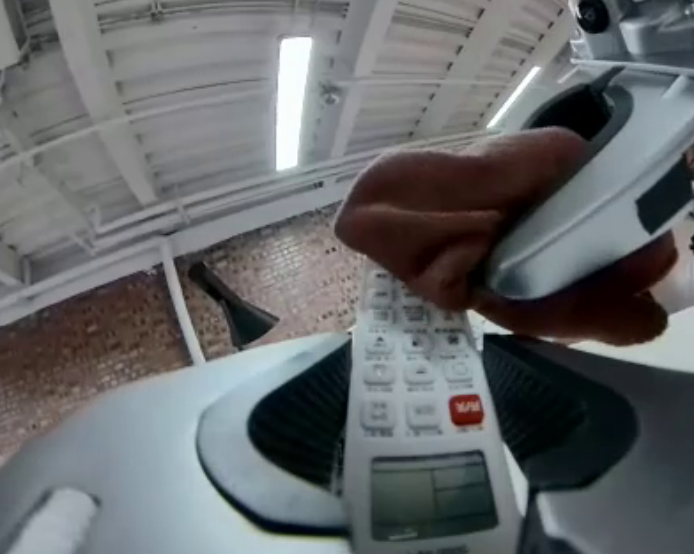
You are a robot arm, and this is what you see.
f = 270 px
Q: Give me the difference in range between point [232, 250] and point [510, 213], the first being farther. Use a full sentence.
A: Seen from the camera, point [232, 250] lies further off than point [510, 213] by about 2.67 m.
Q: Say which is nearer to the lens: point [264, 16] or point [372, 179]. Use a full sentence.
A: Depth-wise, of point [264, 16] and point [372, 179], the nearer is point [372, 179].
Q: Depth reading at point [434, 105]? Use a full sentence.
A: The camera depth at point [434, 105] is 2.89 m.
